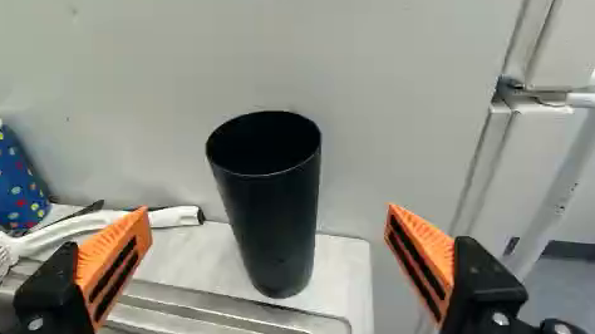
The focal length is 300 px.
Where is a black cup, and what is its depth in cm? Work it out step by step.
Location: (262, 153)
Edge pixels: (263, 112), (263, 293)
Span in the image = 293 - 112 = 181 px
Real span: about 17.3 cm
Distance from the camera = focal length * real span / span in the image = 300 * 17.3 / 181 = 28.7 cm
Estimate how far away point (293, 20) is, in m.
0.228
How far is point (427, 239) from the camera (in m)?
0.140
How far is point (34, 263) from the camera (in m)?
0.365
